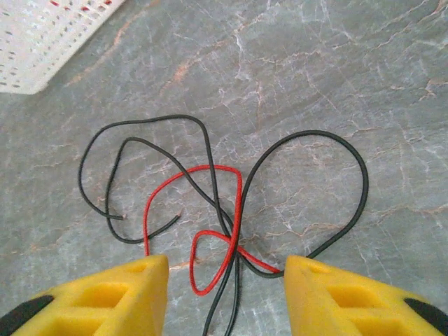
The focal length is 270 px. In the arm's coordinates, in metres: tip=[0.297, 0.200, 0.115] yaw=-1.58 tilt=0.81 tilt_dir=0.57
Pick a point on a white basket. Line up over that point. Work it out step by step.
White basket: pixel (43, 31)
Spot straight below the gripper: (303, 245)
Error right in the picture ~ -0.240 m
Error up in the picture ~ 0.207 m
Picture right, in the arm's axes = (cos(yaw), sin(yaw)) = (cos(-1.58), sin(-1.58)) = (-0.009, -1.000)
Picture up, in the arm's axes = (-sin(yaw), cos(yaw)) = (1.000, -0.009)
Move = error right * picture right + error up * picture up = -0.240 * (-0.009, -1.000) + 0.207 * (1.000, -0.009) = (0.209, 0.238) m
New position = tip + move = (0.297, 0.200) + (0.209, 0.238) = (0.506, 0.438) m
Length of the move = sqrt(0.209**2 + 0.238**2) = 0.317 m
Already lined up (within 0.02 m)? 0.317 >= 0.02, so no
